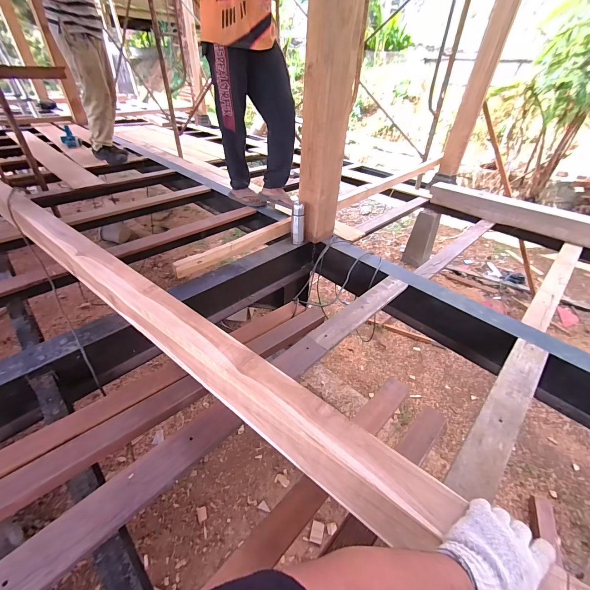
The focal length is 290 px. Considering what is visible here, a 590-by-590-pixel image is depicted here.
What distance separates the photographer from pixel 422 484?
487 mm

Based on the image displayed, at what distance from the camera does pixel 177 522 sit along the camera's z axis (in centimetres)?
132.2

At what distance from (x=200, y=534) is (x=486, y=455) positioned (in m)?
1.255

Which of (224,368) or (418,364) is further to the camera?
(418,364)

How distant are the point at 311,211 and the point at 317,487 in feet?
3.729

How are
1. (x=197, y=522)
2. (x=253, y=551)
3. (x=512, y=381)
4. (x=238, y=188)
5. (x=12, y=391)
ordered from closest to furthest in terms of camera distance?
(x=253, y=551), (x=512, y=381), (x=12, y=391), (x=197, y=522), (x=238, y=188)

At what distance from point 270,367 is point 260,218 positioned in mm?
1458

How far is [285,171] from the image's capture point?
1.770m

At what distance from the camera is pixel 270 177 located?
176.2 centimetres

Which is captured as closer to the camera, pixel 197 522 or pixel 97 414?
pixel 97 414

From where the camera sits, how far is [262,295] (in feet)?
4.886

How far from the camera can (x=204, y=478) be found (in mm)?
1463

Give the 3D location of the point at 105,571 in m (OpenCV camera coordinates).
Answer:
(-0.366, 0.534, 0.558)

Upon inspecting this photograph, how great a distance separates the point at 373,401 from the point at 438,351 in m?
1.648

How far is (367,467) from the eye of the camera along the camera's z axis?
0.506 metres

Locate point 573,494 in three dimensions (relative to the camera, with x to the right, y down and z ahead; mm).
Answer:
(1445, 1037, 1496)

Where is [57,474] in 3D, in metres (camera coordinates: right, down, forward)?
(-0.531, 0.403, 0.646)

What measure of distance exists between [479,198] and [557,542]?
2151mm

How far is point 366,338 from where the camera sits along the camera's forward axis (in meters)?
2.357

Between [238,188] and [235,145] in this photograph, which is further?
[238,188]

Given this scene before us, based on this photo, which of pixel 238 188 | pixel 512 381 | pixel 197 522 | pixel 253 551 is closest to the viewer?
pixel 253 551

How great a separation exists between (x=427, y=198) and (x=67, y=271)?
2.578 metres

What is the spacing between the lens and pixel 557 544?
1311 mm
